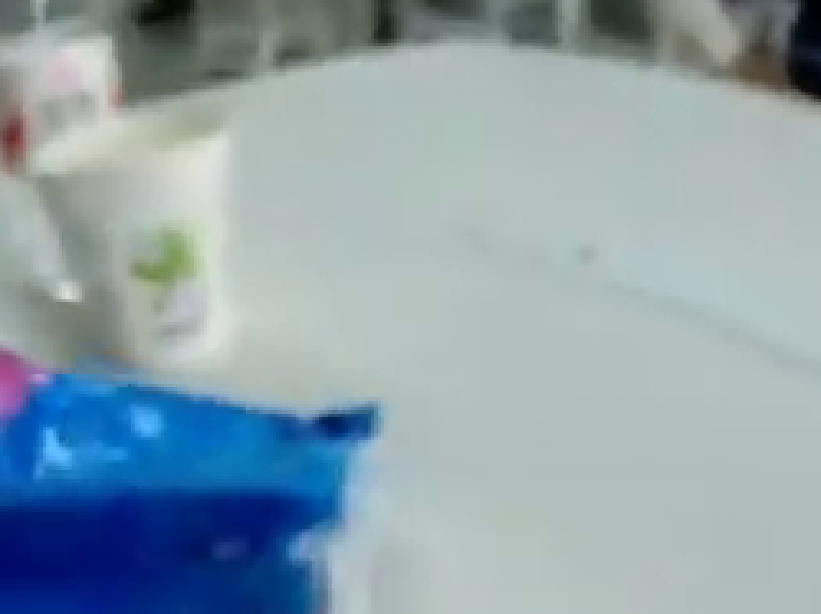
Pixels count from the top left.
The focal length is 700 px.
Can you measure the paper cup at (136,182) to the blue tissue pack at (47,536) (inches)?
4.5

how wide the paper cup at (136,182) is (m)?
0.055

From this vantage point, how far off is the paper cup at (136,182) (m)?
0.203

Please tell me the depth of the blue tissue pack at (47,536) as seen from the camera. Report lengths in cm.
12.9

